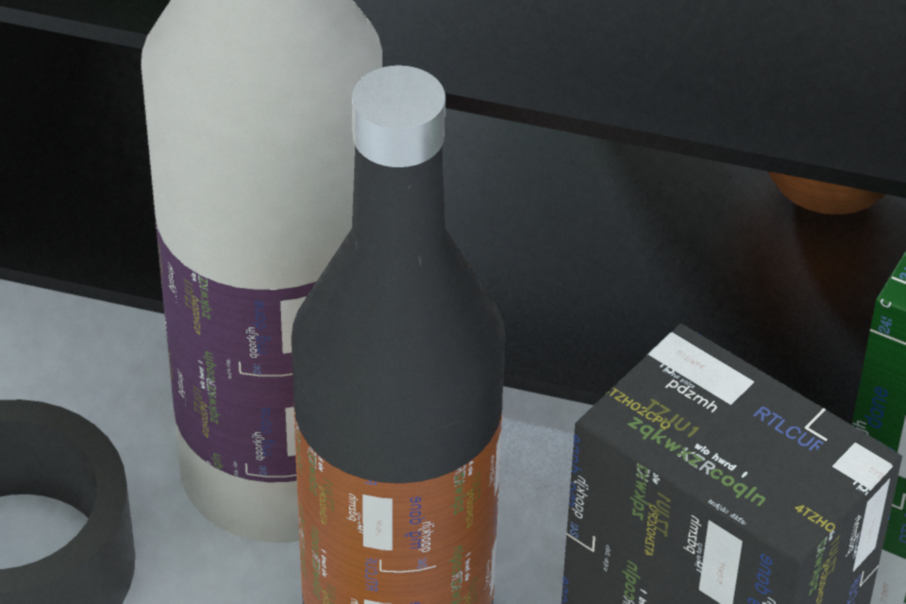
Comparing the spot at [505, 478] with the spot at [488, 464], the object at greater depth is the spot at [505, 478].
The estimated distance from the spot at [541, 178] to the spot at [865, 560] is 0.340 m.
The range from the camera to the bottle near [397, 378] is 0.909 m.
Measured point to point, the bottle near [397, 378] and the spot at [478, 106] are 0.181 m apart.
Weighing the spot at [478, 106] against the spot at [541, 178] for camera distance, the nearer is the spot at [478, 106].
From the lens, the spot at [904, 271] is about 0.963 m away.
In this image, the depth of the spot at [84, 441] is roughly 1.085 m.
